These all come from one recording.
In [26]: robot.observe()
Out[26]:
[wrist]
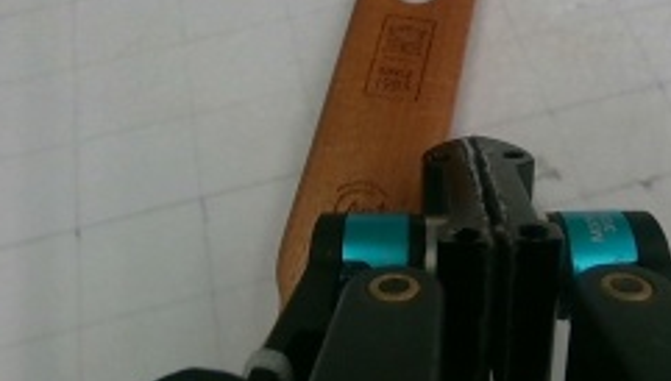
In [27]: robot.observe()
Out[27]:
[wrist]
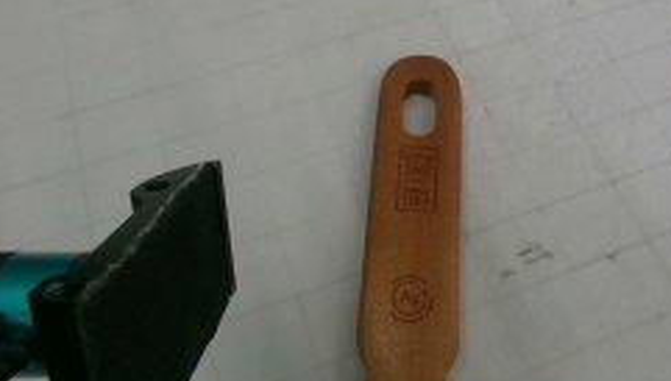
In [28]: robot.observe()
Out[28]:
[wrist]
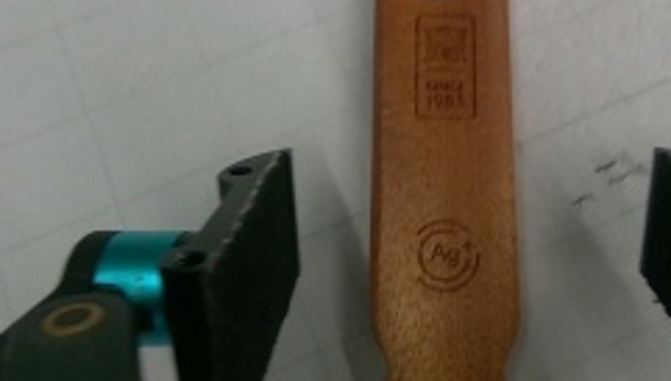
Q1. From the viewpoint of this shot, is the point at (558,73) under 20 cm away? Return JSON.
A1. {"result": true}

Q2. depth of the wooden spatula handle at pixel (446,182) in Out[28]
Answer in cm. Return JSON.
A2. {"result_cm": 10.2}

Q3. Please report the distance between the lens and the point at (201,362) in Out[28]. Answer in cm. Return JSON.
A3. {"result_cm": 6.6}

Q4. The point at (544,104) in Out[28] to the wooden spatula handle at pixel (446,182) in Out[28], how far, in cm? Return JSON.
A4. {"result_cm": 2.7}

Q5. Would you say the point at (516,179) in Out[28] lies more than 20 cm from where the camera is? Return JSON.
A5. {"result": false}

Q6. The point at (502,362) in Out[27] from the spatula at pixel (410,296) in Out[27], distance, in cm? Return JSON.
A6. {"result_cm": 2.8}

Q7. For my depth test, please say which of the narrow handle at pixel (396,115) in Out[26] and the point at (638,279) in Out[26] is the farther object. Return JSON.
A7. {"result": "narrow handle at pixel (396,115) in Out[26]"}

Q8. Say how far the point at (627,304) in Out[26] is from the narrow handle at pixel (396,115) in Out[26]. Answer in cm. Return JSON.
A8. {"result_cm": 6.2}

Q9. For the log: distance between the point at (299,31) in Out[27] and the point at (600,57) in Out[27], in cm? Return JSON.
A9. {"result_cm": 9.9}

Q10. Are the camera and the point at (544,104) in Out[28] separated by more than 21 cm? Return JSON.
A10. {"result": false}

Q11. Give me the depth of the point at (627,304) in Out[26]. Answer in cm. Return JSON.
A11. {"result_cm": 6.0}

